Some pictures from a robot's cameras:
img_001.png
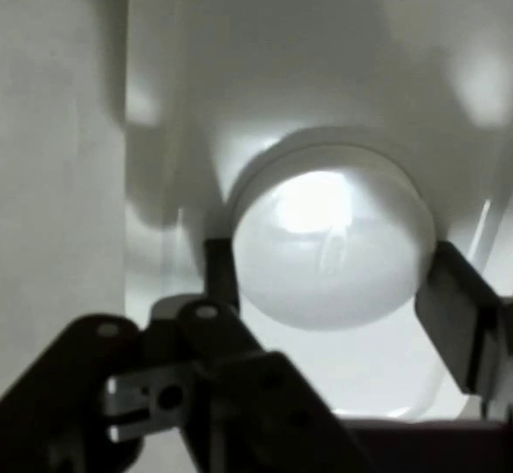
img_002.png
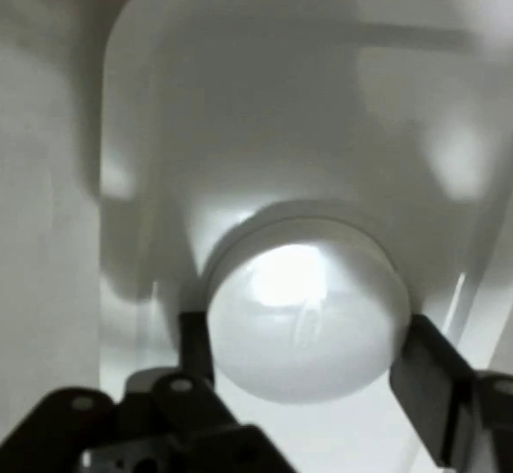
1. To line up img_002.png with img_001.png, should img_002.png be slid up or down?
Up
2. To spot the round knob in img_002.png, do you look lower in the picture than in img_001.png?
Yes
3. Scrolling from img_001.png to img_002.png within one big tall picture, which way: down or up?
Up
